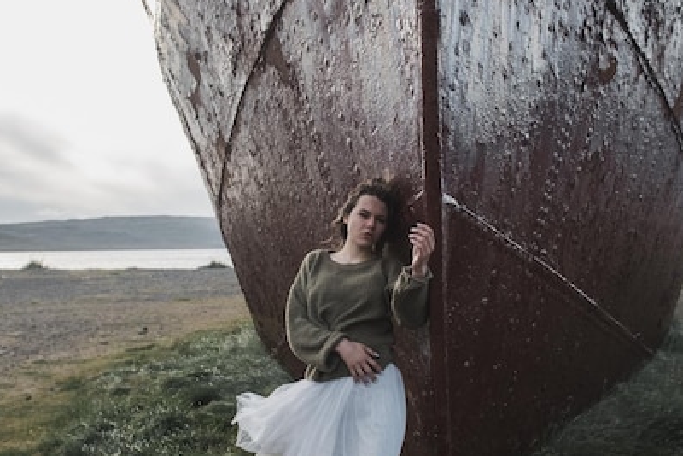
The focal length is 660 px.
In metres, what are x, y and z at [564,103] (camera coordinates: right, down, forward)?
(0.84, -0.47, 2.52)

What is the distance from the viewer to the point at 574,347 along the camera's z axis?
282 centimetres

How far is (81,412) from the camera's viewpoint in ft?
13.8

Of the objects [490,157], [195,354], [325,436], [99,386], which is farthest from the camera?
[195,354]

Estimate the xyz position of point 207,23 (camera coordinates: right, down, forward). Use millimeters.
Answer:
(-643, -981, 3150)

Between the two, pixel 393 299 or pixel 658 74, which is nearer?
pixel 393 299

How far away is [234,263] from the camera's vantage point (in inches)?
163

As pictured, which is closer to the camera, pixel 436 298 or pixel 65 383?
pixel 436 298

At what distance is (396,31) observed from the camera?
6.98 feet

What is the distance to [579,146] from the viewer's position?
103 inches

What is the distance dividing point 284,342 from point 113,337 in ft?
16.6

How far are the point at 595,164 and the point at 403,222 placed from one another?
106 centimetres

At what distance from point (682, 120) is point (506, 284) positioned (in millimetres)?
1824

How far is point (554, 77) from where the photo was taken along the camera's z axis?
246 cm

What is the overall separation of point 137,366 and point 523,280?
13.4 feet

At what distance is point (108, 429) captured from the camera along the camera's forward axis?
3.75 metres

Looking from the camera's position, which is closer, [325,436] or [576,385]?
[325,436]

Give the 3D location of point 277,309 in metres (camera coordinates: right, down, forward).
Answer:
(-0.35, 0.44, 3.55)

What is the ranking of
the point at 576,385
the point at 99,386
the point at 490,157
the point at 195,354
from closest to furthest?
the point at 490,157 → the point at 576,385 → the point at 99,386 → the point at 195,354

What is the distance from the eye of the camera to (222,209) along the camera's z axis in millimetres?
3961

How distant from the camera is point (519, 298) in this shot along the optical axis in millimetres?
2436

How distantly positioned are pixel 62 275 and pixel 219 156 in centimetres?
2015

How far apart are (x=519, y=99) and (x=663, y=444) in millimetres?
1756
